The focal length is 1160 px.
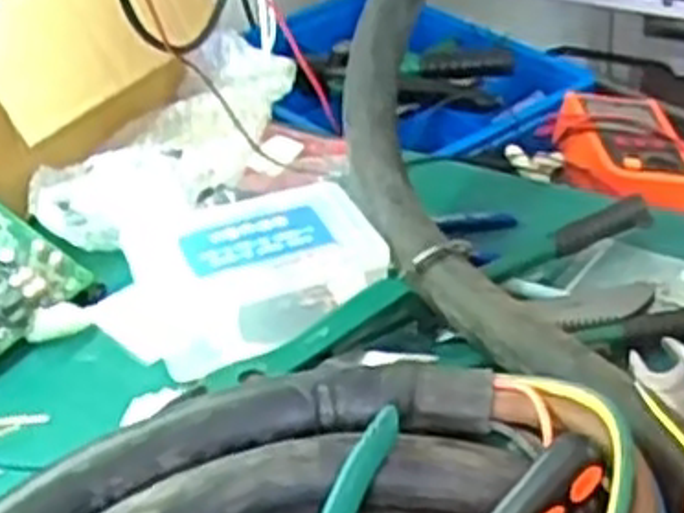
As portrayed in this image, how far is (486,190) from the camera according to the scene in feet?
3.205

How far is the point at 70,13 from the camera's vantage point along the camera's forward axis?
98.3 centimetres

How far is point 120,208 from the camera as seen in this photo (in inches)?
36.57

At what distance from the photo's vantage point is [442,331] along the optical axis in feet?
2.687

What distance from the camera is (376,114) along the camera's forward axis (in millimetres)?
884

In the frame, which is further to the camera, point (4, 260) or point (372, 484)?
point (4, 260)

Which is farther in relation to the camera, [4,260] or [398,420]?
[4,260]

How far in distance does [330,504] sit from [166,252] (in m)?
0.304

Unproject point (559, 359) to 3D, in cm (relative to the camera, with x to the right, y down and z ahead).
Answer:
(13.3, 6.3, 69.8)

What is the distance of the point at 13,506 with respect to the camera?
604 mm

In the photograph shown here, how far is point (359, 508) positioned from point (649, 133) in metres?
0.650

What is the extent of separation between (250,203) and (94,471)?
31.0 centimetres

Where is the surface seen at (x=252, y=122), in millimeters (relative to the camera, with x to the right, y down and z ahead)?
(-72, -109, 965)

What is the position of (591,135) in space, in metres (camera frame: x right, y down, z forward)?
(0.246, -0.119, 1.138)

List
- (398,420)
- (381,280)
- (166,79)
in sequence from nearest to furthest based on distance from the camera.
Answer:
(398,420), (381,280), (166,79)

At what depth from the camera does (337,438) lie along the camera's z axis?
0.634m

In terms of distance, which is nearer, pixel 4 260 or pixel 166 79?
pixel 4 260

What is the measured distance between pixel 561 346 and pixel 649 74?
1.873 m

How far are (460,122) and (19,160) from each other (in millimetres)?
492

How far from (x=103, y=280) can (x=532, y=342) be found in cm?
35.9

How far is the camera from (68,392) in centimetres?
82.9

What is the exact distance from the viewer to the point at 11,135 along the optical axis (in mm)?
966

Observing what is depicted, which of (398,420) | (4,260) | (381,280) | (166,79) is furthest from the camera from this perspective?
(166,79)
